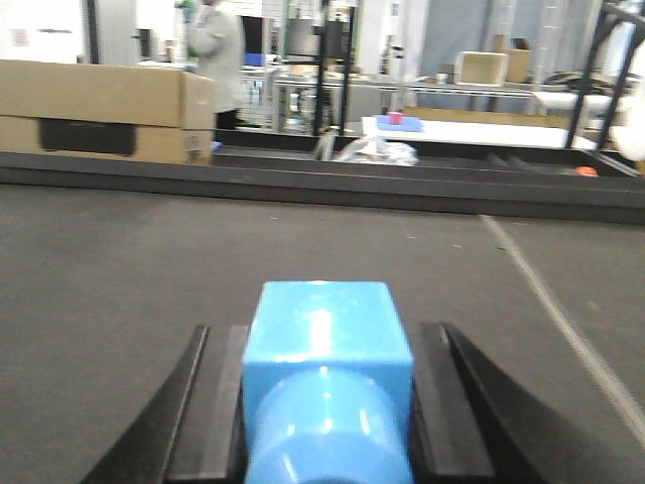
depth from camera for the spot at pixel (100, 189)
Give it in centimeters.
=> Around 120 centimeters.
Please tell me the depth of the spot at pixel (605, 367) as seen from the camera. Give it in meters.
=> About 0.64 meters.
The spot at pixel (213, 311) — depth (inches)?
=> Roughly 28 inches from the viewpoint.
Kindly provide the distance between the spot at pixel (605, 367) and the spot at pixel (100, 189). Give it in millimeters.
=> It comes to 1083 millimeters.
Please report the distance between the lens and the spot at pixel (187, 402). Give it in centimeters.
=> The camera is 9 centimeters from the spot at pixel (187, 402).
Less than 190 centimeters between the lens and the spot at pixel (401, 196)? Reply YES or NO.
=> YES
